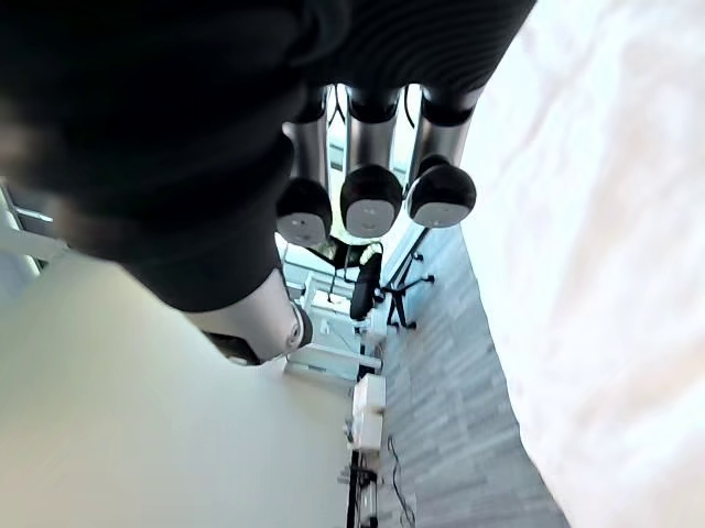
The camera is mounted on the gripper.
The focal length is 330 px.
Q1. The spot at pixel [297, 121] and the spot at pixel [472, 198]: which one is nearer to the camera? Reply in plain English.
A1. The spot at pixel [297, 121] and the spot at pixel [472, 198] differ in depth, and the closer of them is the spot at pixel [297, 121].

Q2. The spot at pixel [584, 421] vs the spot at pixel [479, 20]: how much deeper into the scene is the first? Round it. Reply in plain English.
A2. Depth-wise, the spot at pixel [584, 421] exceeds the spot at pixel [479, 20] by 26 cm.

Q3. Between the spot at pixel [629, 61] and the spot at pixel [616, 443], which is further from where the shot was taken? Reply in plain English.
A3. Comparing how far the spot at pixel [616, 443] and the spot at pixel [629, 61] are from the camera, the farther is the spot at pixel [629, 61].

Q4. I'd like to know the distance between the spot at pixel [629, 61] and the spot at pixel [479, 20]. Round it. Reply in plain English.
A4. A straight line from the spot at pixel [629, 61] to the spot at pixel [479, 20] would be 49 cm long.

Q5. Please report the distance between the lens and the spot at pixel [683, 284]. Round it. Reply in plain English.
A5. The spot at pixel [683, 284] sits 27 cm from the camera.

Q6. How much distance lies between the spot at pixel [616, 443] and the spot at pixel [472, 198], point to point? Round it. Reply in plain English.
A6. The segment joining the spot at pixel [616, 443] and the spot at pixel [472, 198] has a length of 29 cm.

